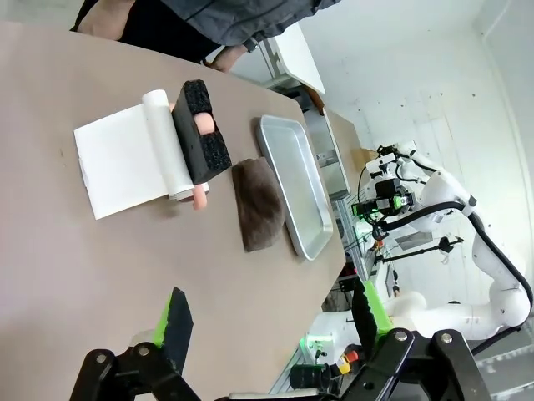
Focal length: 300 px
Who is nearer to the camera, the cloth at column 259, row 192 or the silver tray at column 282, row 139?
The cloth
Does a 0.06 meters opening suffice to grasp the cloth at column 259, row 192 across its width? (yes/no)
No
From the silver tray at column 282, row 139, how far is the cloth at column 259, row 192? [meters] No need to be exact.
Around 0.33 meters
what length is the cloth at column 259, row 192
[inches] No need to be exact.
Around 6 inches
